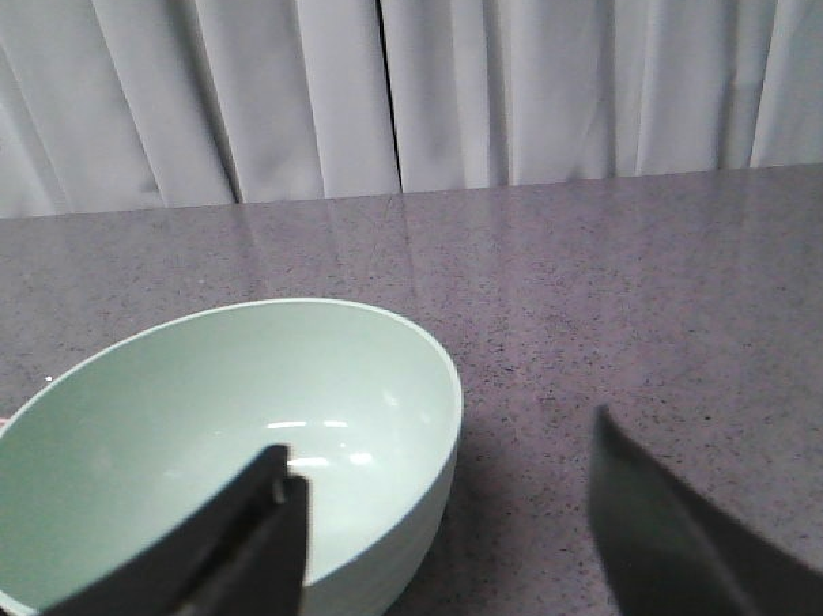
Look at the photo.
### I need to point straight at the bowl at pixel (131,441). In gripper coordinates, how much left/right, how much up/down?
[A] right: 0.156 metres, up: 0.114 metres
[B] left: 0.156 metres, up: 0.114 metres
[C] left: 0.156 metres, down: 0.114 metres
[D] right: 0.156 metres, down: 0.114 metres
[C]

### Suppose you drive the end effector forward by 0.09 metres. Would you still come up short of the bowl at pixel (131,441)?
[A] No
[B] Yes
[B]

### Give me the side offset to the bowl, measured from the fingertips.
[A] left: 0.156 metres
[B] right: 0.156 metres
[A]

